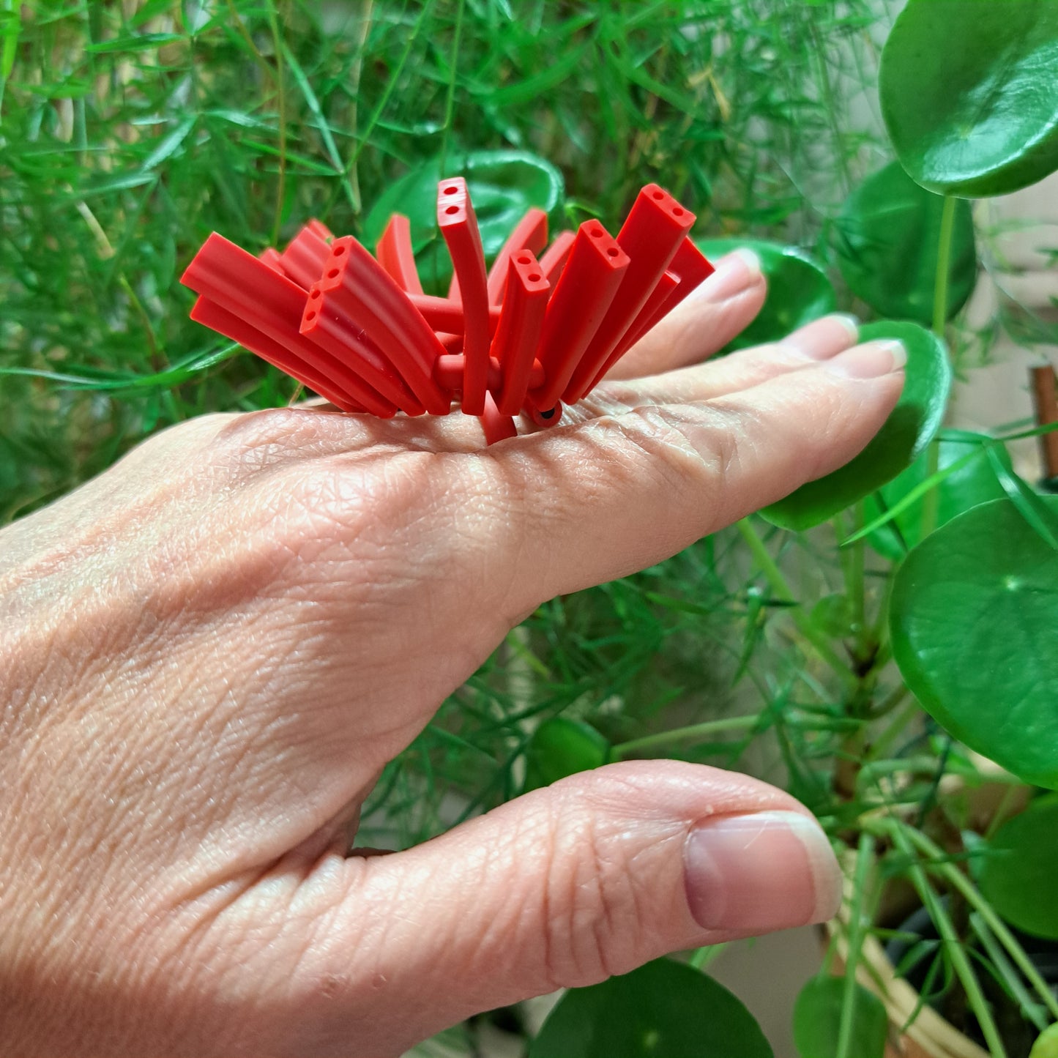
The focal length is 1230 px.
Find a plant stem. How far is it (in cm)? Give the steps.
Pixel: (937, 328)
Edges: (925, 537), (947, 195)
Apparent size = sqrt((947 - 925)^2 + (537 - 195)^2) = 343 px
Real size: about 4.7 cm
Depth = focal length * real size / apparent size = 1230 * 4.7 / 343 = 16.9 cm
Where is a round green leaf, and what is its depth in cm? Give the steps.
Pixel: (888, 439)
Edges: (807, 528), (943, 344)
Apparent size = sqrt((943 - 807)^2 + (528 - 344)^2) = 229 px
Real size: about 2.9 cm
Depth = focal length * real size / apparent size = 1230 * 2.9 / 229 = 15.6 cm
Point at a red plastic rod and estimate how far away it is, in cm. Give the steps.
Pixel: (468, 285)
Edges: (454, 177), (482, 411)
Apparent size = sqrt((482 - 454)^2 + (411 - 177)^2) = 236 px
Real size: about 2.3 cm
Depth = focal length * real size / apparent size = 1230 * 2.3 / 236 = 12.0 cm
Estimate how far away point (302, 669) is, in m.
0.128
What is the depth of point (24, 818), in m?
0.127
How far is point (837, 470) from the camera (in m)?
0.162
